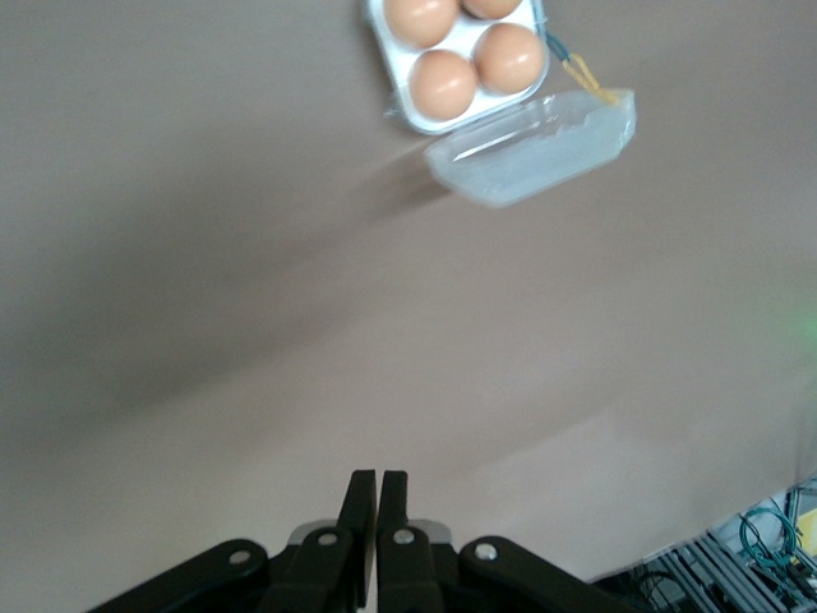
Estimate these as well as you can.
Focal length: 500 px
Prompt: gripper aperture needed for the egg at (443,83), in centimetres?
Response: It's about 4.1 centimetres across.

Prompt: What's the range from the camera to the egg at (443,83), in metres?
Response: Depth: 0.291 metres.

